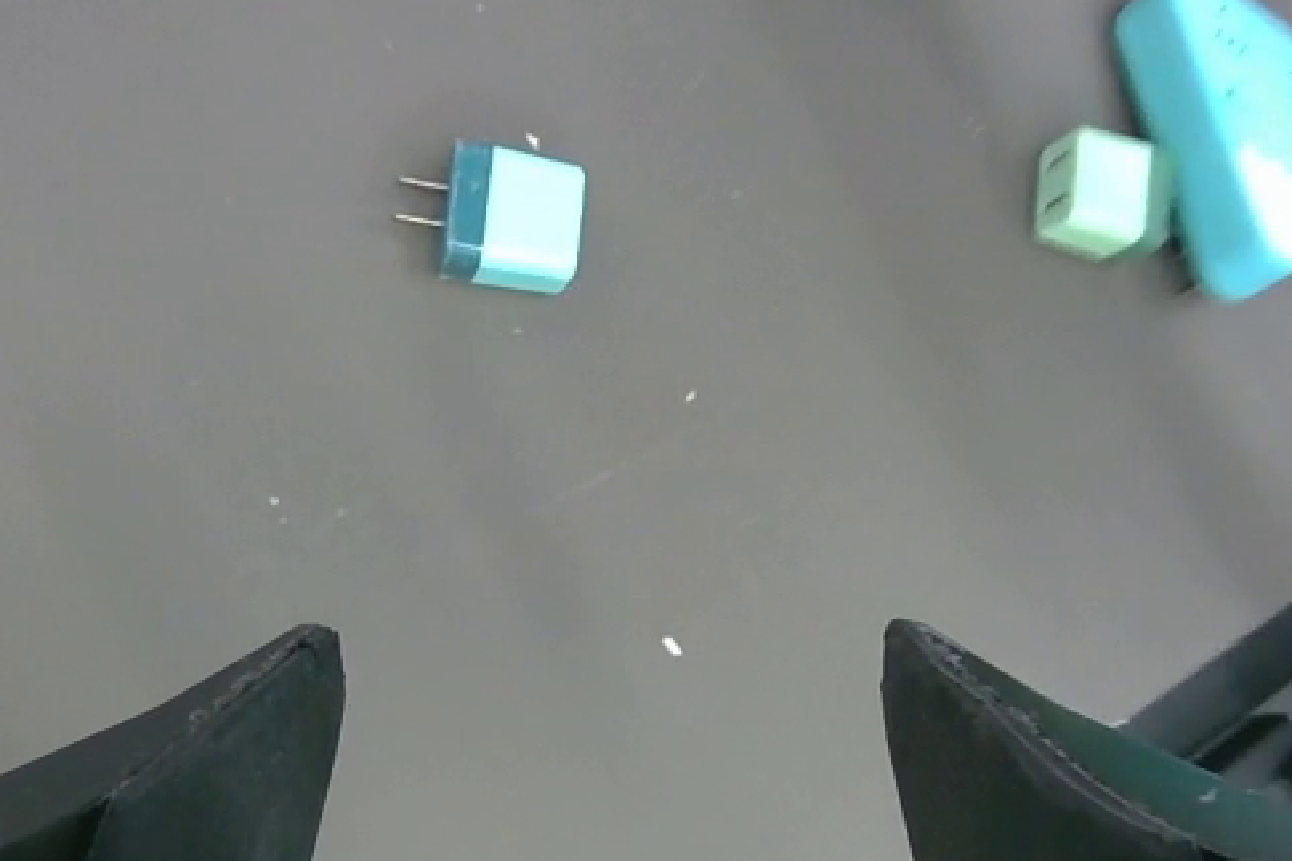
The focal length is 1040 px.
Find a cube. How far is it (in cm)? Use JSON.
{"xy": [1104, 182], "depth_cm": 39.9}
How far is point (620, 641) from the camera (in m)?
0.36
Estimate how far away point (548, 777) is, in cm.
35.2
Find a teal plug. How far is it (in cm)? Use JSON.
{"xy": [514, 205], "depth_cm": 33.9}
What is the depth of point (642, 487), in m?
0.37
